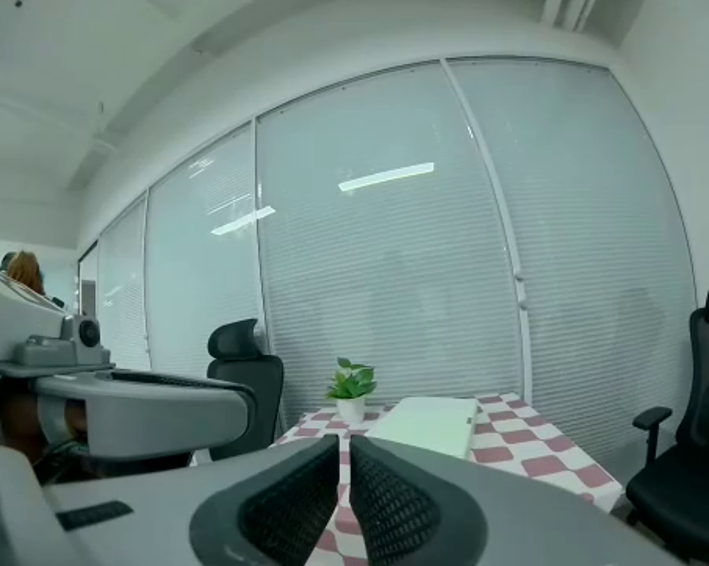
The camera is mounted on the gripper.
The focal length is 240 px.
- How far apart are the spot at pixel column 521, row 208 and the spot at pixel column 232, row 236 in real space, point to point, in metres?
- approx. 1.384 metres
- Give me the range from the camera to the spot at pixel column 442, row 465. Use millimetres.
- approx. 64 millimetres
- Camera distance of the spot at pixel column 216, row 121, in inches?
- approx. 55.2 inches
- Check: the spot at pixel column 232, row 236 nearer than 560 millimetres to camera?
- no
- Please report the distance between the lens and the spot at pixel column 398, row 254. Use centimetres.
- approx. 98.0 centimetres
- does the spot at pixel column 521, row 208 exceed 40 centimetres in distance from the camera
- yes
